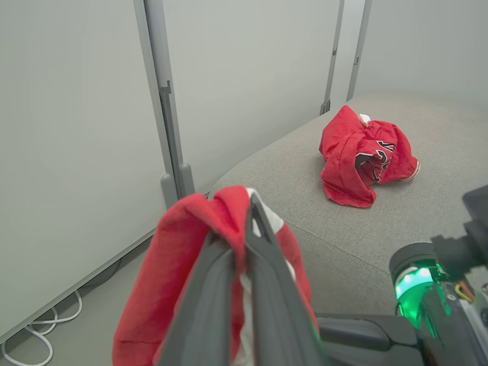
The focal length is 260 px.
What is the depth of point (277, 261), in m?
0.072
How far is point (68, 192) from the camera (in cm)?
58.5
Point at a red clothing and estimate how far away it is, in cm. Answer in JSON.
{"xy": [365, 151], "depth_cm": 43.8}
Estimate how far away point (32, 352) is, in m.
0.593
